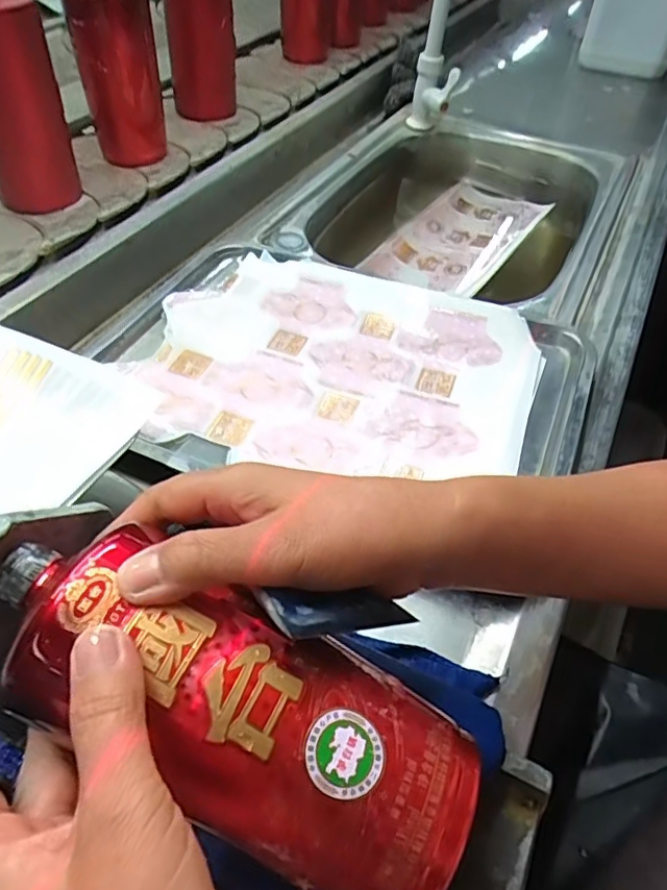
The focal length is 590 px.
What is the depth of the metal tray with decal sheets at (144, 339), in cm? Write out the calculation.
Edge pixels: (92, 356), (596, 362)
Real size ≈ 41.2 cm
Size in the image = √((596 - 92)² + (362 - 356)²) = 504 px
Distance = focal length · real size / size in the image = 590 · 41.2 / 504 = 48.2 cm
